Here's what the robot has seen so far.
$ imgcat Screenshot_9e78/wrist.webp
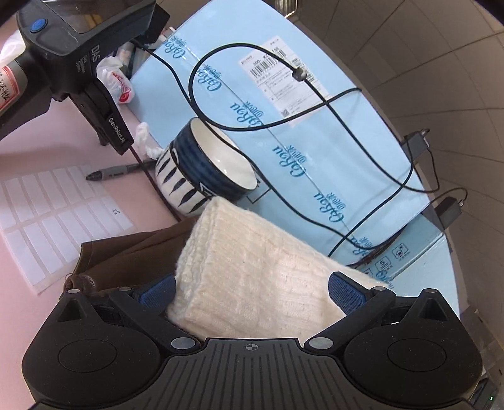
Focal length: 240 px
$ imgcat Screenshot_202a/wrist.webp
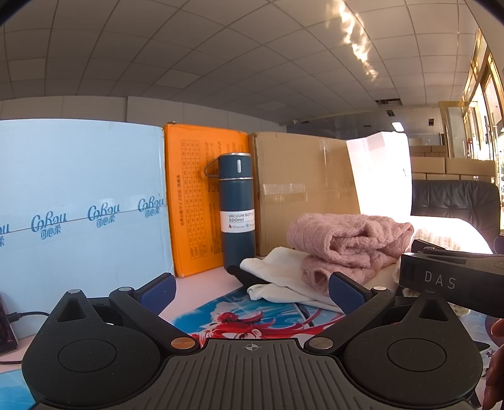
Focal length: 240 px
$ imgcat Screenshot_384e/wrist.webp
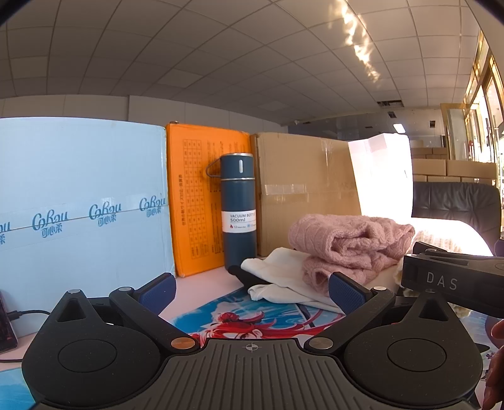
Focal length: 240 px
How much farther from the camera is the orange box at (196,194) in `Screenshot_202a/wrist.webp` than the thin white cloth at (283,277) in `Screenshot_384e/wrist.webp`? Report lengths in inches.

3.7 inches

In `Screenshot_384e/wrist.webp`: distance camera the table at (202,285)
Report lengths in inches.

roughly 15.2 inches

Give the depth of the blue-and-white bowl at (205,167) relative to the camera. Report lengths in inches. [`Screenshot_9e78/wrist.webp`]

roughly 9.2 inches

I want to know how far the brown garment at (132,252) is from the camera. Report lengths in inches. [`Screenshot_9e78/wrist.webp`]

roughly 6.0 inches

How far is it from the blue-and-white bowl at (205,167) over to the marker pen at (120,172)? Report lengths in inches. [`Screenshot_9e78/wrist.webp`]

roughly 3.6 inches

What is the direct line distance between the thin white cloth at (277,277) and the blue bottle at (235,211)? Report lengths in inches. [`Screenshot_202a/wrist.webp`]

roughly 5.7 inches

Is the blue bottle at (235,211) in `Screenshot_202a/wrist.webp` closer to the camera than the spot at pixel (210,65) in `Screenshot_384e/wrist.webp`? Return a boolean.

true

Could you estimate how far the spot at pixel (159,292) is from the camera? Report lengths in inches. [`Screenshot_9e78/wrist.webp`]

roughly 4.4 inches

